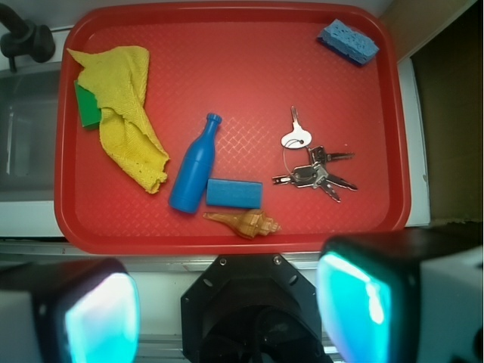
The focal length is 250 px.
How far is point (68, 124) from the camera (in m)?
0.280
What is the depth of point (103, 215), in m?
0.281
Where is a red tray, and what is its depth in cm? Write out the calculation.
Location: (226, 238)
Endpoints: (57, 131), (403, 123)
Size in pixels = sqrt((403 - 57)^2 + (131 - 123)^2) = 346 px
True size: about 40.6 cm
Distance from the camera = focal length * true size / size in pixels = 250 * 40.6 / 346 = 29.3 cm
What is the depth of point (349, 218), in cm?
29.1
